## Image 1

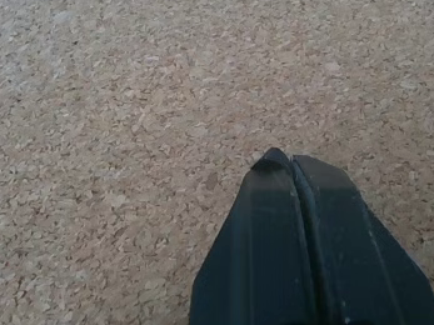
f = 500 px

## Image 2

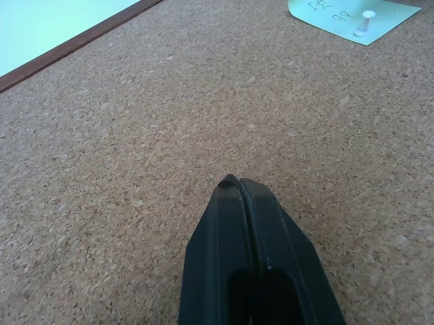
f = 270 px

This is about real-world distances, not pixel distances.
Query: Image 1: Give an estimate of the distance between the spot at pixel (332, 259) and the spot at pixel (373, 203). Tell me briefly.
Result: approx 0.039m
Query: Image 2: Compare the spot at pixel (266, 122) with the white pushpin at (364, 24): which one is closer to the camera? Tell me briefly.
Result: The spot at pixel (266, 122), by the look of it.
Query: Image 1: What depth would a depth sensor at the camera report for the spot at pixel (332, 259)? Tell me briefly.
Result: 0.067m, roughly.
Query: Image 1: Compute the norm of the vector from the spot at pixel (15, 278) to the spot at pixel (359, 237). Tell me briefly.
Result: Looks like 0.073m.
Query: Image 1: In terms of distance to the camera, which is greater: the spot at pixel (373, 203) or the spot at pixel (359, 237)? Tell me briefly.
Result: Farther: the spot at pixel (373, 203)
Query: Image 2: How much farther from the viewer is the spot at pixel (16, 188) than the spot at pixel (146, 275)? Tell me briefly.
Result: My estimate is 0.033m.
